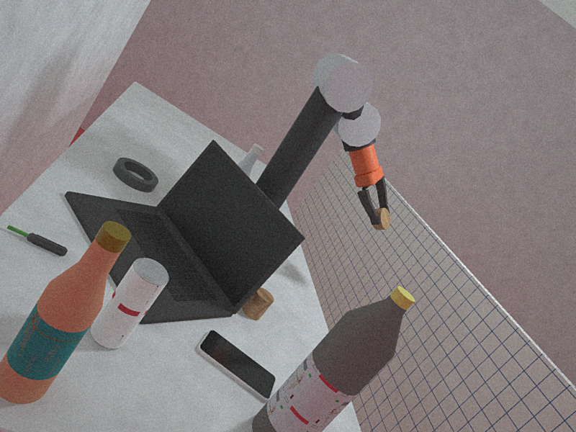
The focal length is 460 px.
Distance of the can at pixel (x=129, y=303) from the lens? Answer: About 61.8 cm.
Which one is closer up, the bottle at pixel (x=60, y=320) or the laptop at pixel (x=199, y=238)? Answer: The bottle sits closer.
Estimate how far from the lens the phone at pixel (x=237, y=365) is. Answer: 78.6 cm, roughly.
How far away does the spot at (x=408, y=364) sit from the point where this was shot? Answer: Its depth is about 112.8 cm.
